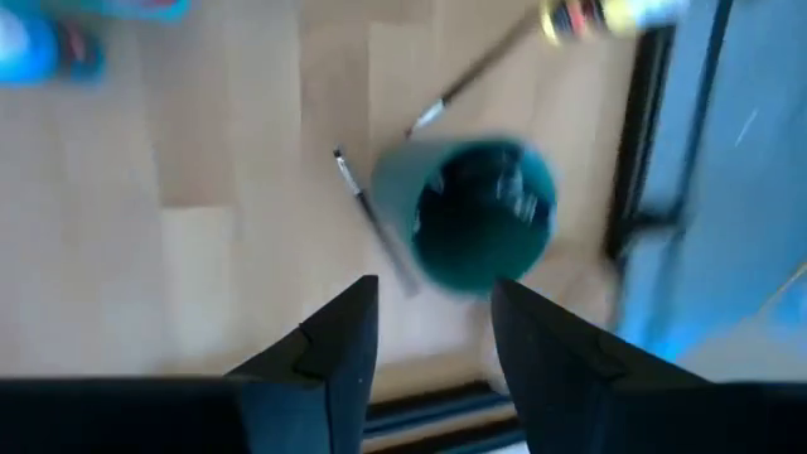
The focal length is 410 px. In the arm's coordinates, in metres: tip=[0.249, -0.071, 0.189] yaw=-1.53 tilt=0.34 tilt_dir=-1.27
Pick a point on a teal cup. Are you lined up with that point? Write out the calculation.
Teal cup: at (479, 216)
Spot straight below the gripper: (323, 176)
Gap right in the image: about 0.082 m
Gap up in the image: about -0.016 m
Image right, in the arm's axes = (cos(yaw), sin(yaw)) = (cos(-1.53), sin(-1.53)) = (0.041, -0.999)
Image up, in the arm's axes = (-sin(yaw), cos(yaw)) = (0.999, 0.041)
Move = gap right * image right + gap up * image up = 0.082 * (0.041, -0.999) + (-0.016) * (0.999, 0.041) = (-0.013, -0.083) m
Target = tip + move = (0.249, -0.071) + (-0.013, -0.083) = (0.236, -0.154) m
Distance to move = sqrt((-0.013)^2 + (-0.083)^2) = 0.084 m
Lined up (within 0.02 m)? 0.084 >= 0.02, so no
